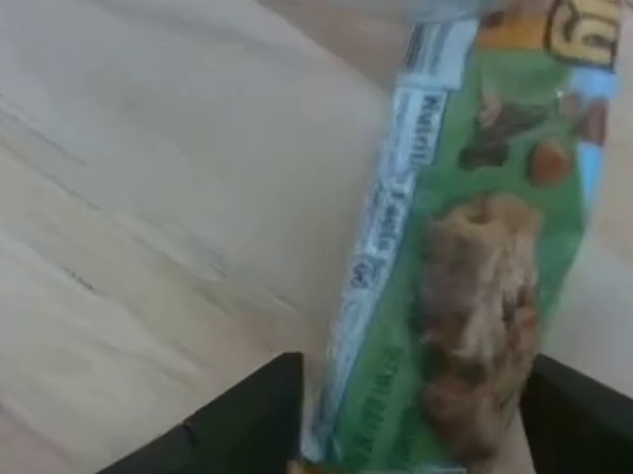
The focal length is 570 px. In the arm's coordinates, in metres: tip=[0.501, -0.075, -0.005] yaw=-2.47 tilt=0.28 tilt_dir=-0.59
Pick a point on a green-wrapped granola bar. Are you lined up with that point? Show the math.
Green-wrapped granola bar: at (472, 292)
Going straight down, the gripper lands at: (415, 375)
Error right in the picture ≈ 0.008 m
Error up in the picture ≈ 0.018 m
Picture right, in the arm's axes = (cos(yaw), sin(yaw)) = (cos(-2.47), sin(-2.47)) = (-0.783, -0.622)
Picture up, in the arm's axes = (-sin(yaw), cos(yaw)) = (0.622, -0.783)
Move = error right × picture right + error up × picture up = 0.008 × (-0.783, -0.622) + 0.018 × (0.622, -0.783) = (0.005, -0.019) m
Goal = tip + move = (0.501, -0.075) + (0.005, -0.019) = (0.506, -0.094) m
Distance to move = √(0.005² + (-0.019)²) = 0.01965 m
Lined up (within 0.02 m)? 0.01965 < 0.02, so yes
